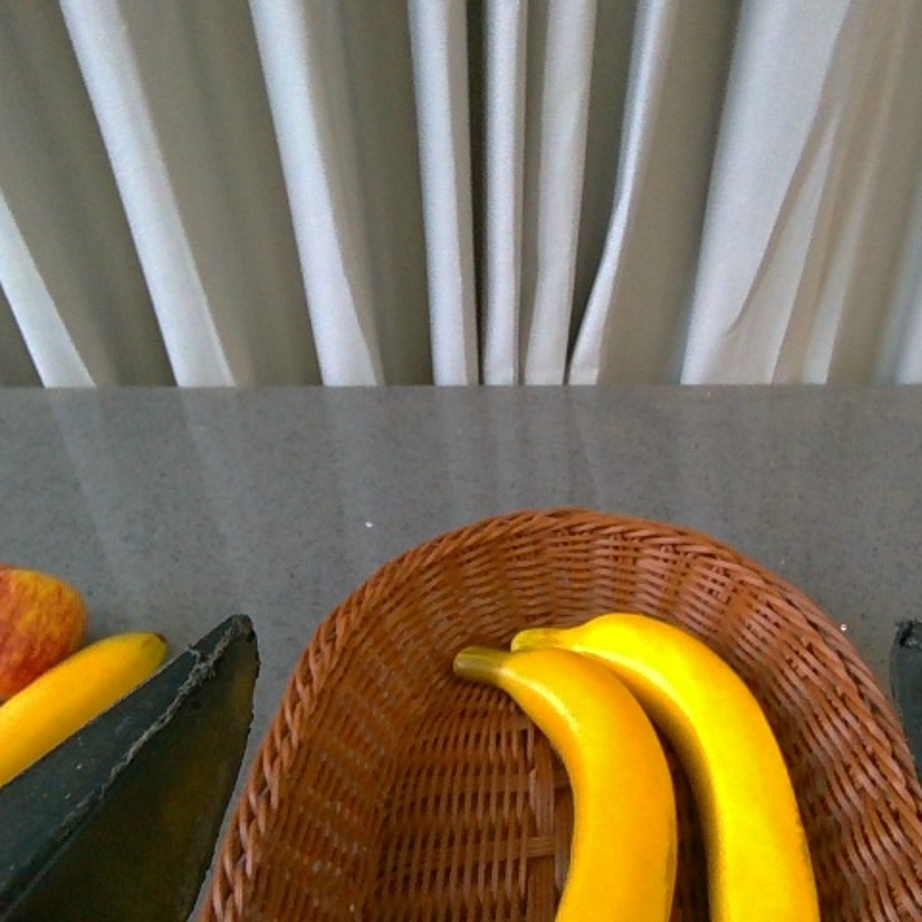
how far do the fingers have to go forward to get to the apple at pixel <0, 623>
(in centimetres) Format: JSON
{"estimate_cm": 19.6}

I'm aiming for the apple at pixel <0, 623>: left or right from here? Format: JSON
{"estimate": "left"}

